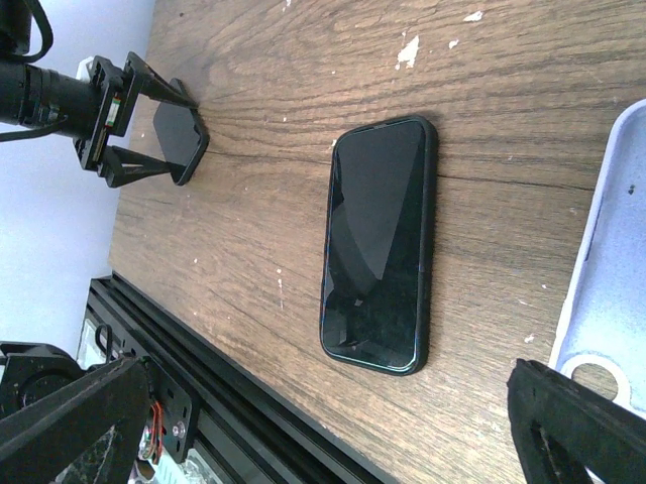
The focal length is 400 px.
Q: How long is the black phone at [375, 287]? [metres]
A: 0.150 m
